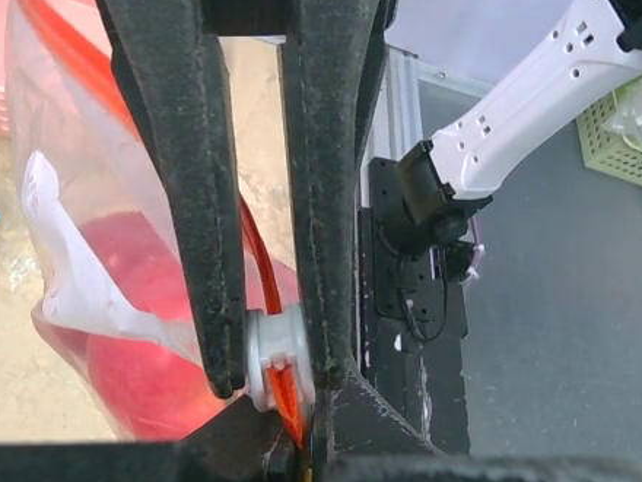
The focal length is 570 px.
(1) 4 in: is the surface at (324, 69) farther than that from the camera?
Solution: No
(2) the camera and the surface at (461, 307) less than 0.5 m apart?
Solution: No
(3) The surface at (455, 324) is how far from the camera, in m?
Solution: 0.617 m
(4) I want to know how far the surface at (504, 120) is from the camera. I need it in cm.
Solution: 43.9 cm
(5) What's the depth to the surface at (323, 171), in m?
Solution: 0.073 m
